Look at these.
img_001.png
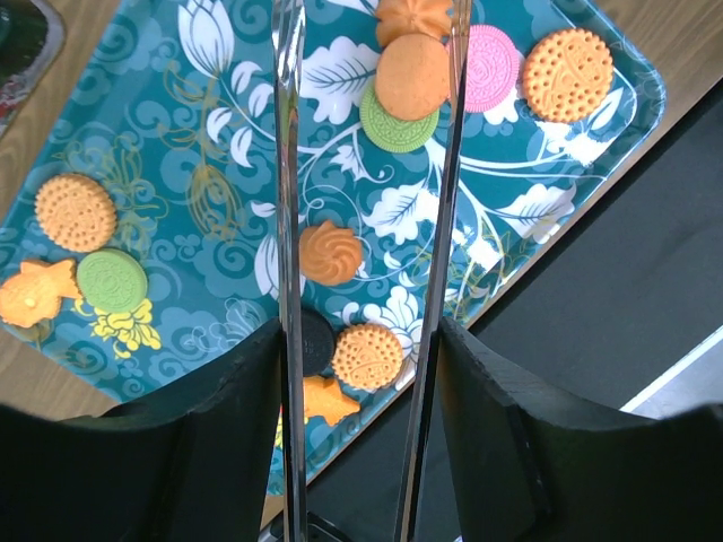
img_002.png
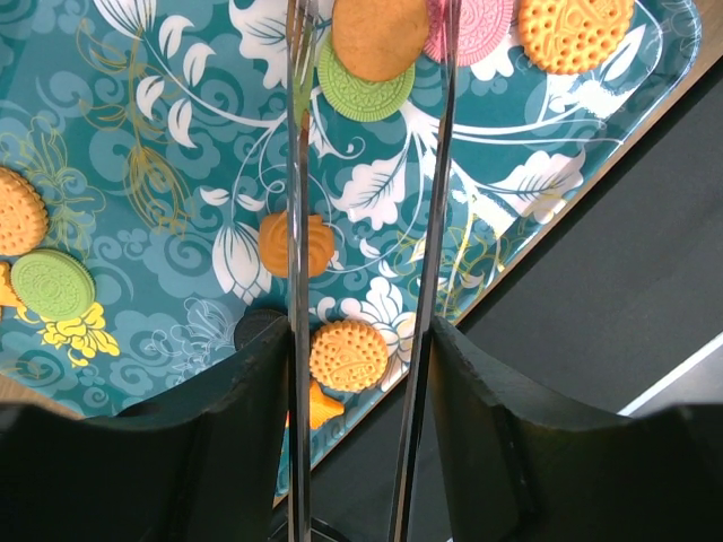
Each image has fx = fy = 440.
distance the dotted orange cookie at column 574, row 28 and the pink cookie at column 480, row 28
4.0 cm
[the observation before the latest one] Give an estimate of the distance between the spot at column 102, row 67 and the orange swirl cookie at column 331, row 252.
16.7 cm
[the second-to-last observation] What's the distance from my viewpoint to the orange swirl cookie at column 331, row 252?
27.1 cm
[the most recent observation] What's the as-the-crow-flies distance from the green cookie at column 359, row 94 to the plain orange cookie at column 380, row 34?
2.7 cm
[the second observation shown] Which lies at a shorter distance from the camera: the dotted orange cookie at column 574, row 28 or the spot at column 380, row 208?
the dotted orange cookie at column 574, row 28
